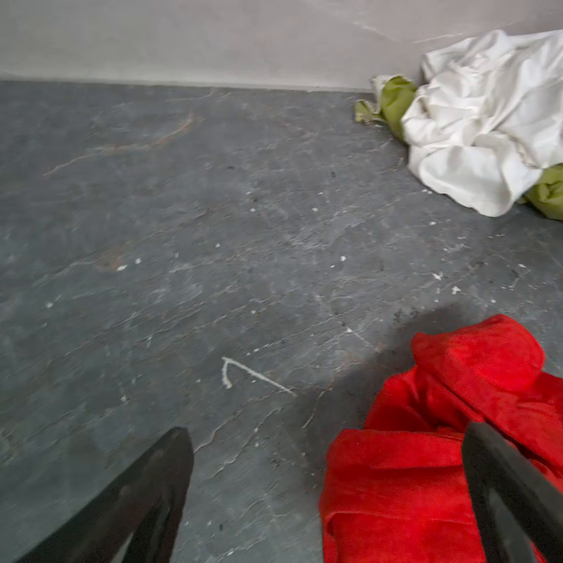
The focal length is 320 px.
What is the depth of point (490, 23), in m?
0.564
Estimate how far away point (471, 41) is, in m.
0.512
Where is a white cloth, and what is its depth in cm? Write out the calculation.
Pixel: (508, 110)
Edges: (485, 34), (536, 181)
Apparent size = sqrt((536 - 485)^2 + (181 - 34)^2) = 156 px
True size ≈ 22.0 cm
Depth = focal length * true size / apparent size = 320 * 22.0 / 156 = 45.1 cm
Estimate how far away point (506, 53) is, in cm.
44.5
